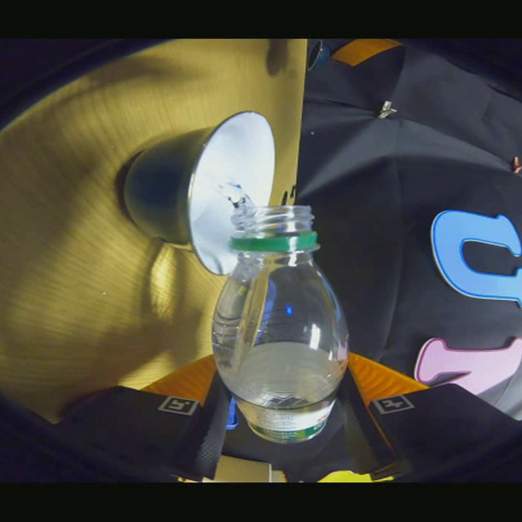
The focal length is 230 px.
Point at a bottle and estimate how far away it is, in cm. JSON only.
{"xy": [279, 336], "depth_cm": 8.7}
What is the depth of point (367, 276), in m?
0.457
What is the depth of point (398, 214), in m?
0.484
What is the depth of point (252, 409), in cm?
9.5
